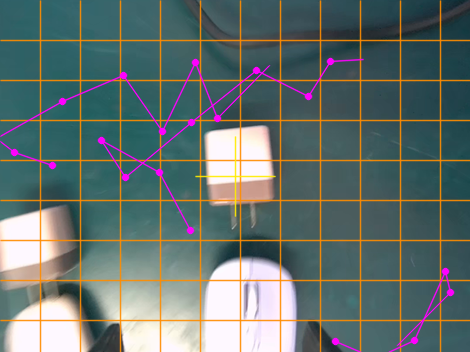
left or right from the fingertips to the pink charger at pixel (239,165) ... right
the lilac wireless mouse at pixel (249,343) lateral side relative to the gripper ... right
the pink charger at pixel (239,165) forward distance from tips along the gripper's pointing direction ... 109 mm
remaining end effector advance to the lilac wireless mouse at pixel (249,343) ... 61 mm
